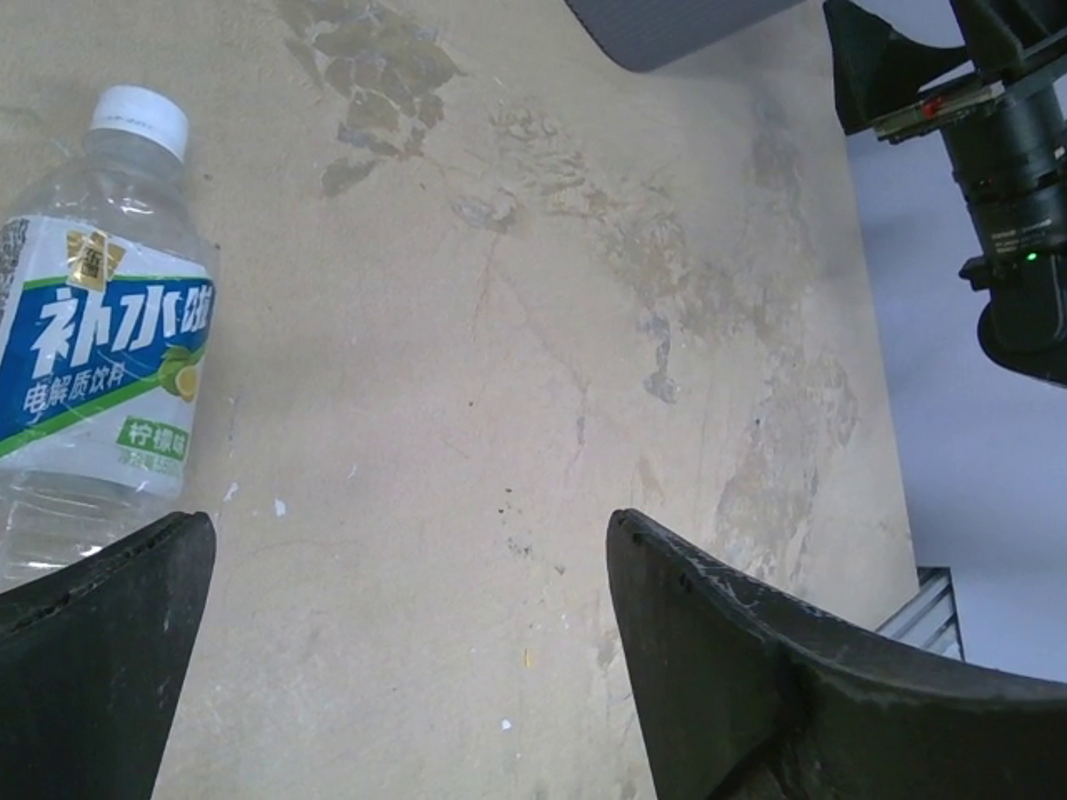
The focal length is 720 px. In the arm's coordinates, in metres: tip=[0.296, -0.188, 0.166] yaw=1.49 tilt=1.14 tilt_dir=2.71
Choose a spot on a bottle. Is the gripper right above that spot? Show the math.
Bottle: at (57, 459)
Going straight down, the gripper lands at: (175, 529)
Gap right in the picture ~ -0.053 m
Gap up in the picture ~ 0.017 m
Picture right, in the arm's axes = (cos(yaw), sin(yaw)) = (cos(1.49), sin(1.49)) = (0.081, 0.997)
Picture up, in the arm's axes = (-sin(yaw), cos(yaw)) = (-0.997, 0.081)
Move = gap right * picture right + gap up * picture up = -0.053 * (0.081, 0.997) + 0.017 * (-0.997, 0.081) = (-0.021, -0.051) m
Target = tip + move = (0.296, -0.188) + (-0.021, -0.051) = (0.275, -0.239) m
Length of the move = sqrt((-0.021)**2 + (-0.051)**2) = 0.055 m
Lined up (within 0.02 m)? 0.055 >= 0.02, so no
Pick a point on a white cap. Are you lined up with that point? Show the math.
White cap: at (135, 109)
Going straight down, the gripper lands at: (175, 529)
Gap right in the picture ~ -0.038 m
Gap up in the picture ~ 0.133 m
Picture right, in the arm's axes = (cos(yaw), sin(yaw)) = (cos(1.49), sin(1.49)) = (0.081, 0.997)
Picture up, in the arm's axes = (-sin(yaw), cos(yaw)) = (-0.997, 0.081)
Move = gap right * picture right + gap up * picture up = -0.038 * (0.081, 0.997) + 0.133 * (-0.997, 0.081) = (-0.136, -0.027) m
Target = tip + move = (0.296, -0.188) + (-0.136, -0.027) = (0.160, -0.215) m
Length of the move = sqrt((-0.136)**2 + (-0.027)**2) = 0.139 m
Lined up (within 0.02 m)? 0.139 >= 0.02, so no
